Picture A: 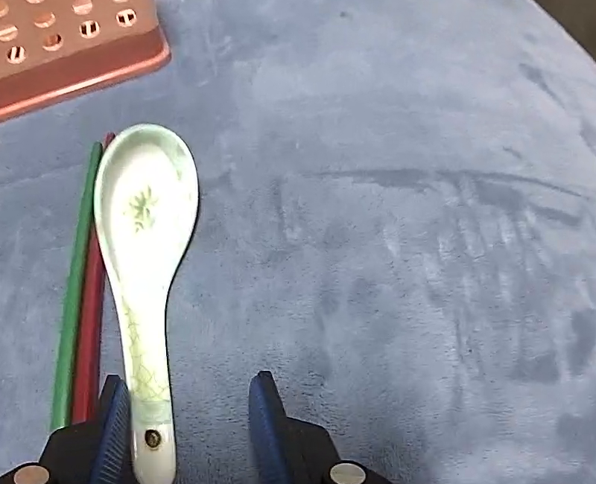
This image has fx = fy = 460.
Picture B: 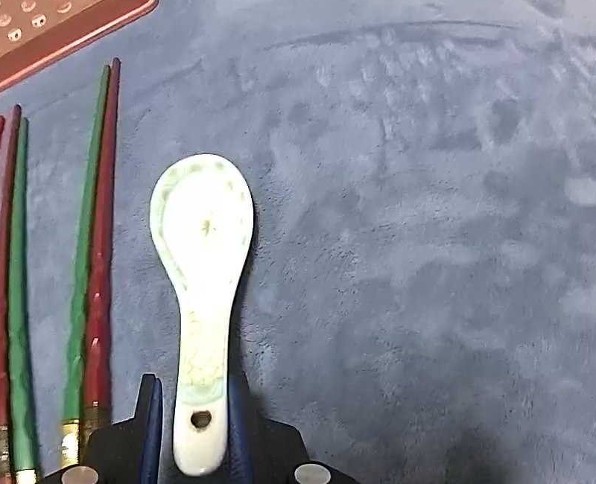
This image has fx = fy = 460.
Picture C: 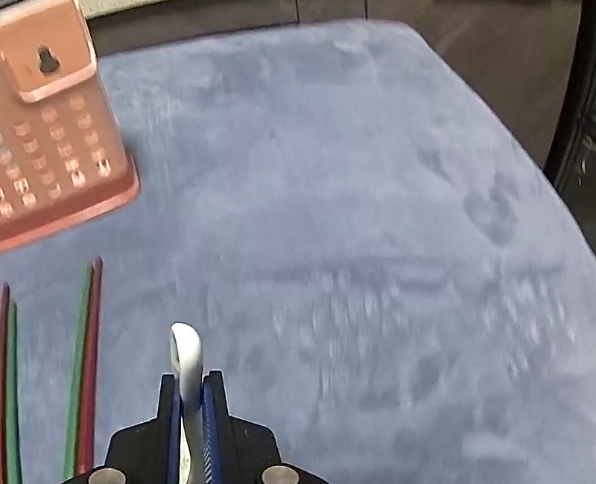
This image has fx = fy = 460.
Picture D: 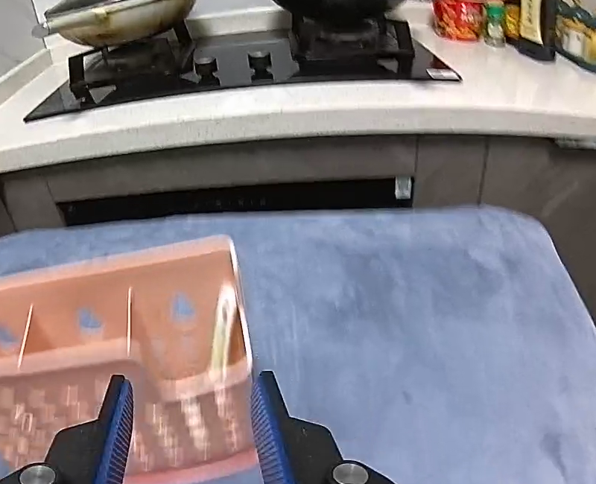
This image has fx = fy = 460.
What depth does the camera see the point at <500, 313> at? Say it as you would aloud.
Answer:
Thirty-nine centimetres
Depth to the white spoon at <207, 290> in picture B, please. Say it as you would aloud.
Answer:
Fifteen centimetres
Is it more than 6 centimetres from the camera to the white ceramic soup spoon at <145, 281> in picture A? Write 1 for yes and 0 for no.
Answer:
1
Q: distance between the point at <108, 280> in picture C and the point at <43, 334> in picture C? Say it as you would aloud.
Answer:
Five centimetres
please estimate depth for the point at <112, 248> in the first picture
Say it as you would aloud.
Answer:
Fourteen centimetres
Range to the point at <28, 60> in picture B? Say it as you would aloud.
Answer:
Twenty-six centimetres
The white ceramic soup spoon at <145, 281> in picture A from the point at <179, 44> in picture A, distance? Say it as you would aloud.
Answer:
Sixteen centimetres
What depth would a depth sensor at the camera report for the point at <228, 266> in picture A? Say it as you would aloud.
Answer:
Sixteen centimetres
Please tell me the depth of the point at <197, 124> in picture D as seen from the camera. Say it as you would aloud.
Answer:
Sixty-three centimetres
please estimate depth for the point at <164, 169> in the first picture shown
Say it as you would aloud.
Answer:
Sixteen centimetres
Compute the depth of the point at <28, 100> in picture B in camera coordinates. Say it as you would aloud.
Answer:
Twenty-five centimetres
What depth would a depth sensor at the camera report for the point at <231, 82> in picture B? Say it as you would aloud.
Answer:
Twenty-two centimetres
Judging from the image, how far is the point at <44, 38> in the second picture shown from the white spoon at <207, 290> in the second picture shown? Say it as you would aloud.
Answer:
Twenty-three centimetres
